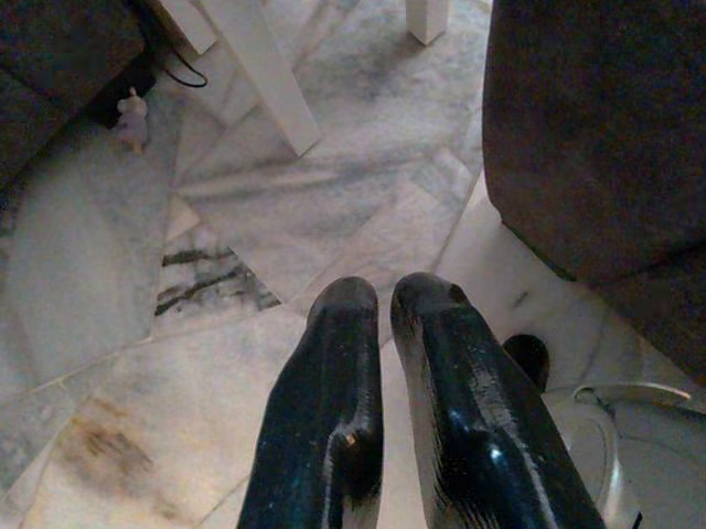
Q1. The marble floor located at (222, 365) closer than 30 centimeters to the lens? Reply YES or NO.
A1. NO

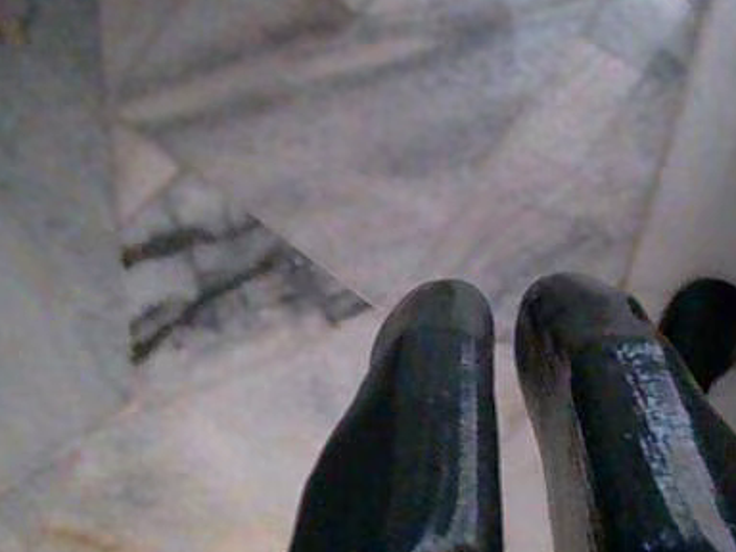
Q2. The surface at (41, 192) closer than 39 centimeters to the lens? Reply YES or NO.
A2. NO

